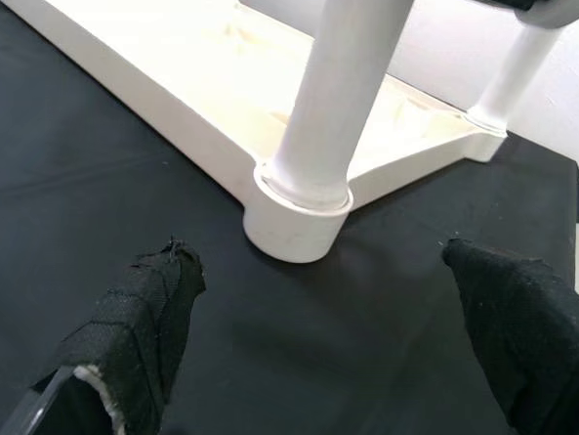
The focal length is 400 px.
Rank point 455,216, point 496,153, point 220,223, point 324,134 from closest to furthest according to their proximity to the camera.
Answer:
point 324,134
point 220,223
point 455,216
point 496,153

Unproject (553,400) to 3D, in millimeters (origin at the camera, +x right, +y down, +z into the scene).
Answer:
(42, 29, 62)

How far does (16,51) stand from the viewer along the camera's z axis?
33.0cm

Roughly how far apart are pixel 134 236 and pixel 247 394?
99 mm

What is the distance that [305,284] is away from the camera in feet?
0.684

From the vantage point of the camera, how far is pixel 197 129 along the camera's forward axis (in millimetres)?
252

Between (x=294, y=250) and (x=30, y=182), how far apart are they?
0.146m

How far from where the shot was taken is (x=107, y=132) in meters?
0.269

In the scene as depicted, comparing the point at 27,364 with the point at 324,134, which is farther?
the point at 324,134

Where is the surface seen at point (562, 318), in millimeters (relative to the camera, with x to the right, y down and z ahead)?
(44, 16, 63)

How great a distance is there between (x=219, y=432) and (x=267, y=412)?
0.020m

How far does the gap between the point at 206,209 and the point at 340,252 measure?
0.272 ft

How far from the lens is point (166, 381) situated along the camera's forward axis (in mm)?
77

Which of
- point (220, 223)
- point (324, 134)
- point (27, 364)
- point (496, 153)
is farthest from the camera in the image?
point (496, 153)

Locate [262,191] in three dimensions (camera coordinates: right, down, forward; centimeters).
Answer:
(-1.4, -1.4, 20.4)

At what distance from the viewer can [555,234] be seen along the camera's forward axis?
352mm

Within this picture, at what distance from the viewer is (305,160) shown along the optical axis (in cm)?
19.5

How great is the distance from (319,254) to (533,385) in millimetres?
159

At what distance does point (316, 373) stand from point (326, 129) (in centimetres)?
10.9

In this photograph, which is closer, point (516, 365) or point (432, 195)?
point (516, 365)

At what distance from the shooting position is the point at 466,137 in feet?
1.346

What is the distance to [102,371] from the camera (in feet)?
0.186

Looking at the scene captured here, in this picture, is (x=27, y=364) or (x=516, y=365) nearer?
(x=516, y=365)
